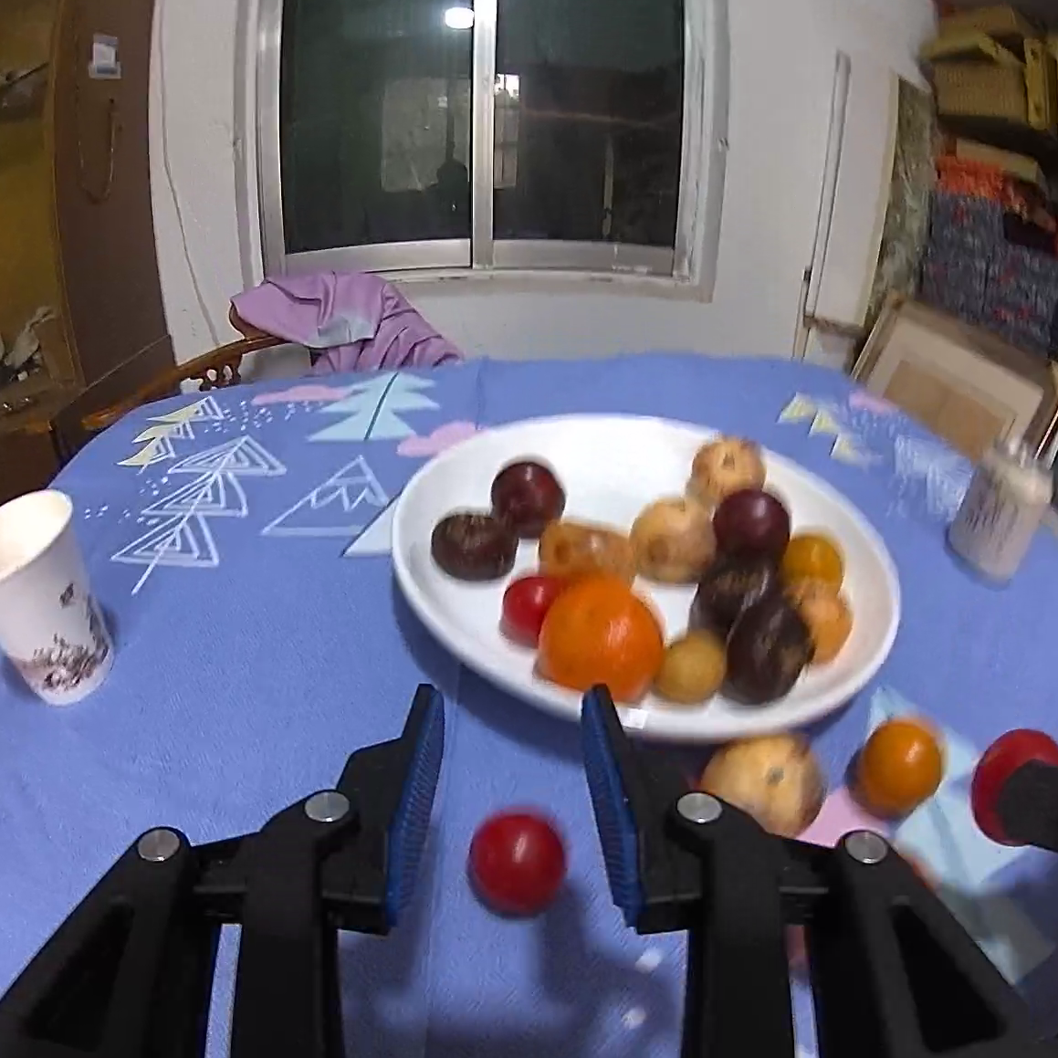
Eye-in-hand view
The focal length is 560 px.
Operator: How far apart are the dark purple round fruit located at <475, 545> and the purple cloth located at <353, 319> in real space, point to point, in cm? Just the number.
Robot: 87.3
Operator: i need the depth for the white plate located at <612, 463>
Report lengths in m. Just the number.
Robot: 0.360
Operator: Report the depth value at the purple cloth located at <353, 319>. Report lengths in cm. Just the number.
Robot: 95.7
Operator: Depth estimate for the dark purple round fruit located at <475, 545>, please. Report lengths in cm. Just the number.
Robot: 26.2
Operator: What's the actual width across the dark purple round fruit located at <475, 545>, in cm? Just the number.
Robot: 4.1
